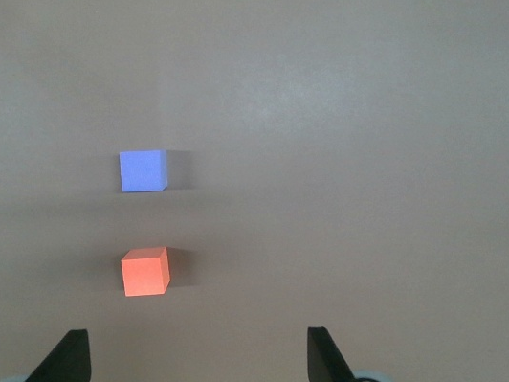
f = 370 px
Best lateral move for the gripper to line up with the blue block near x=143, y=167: left.
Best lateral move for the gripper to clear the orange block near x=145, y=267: right.
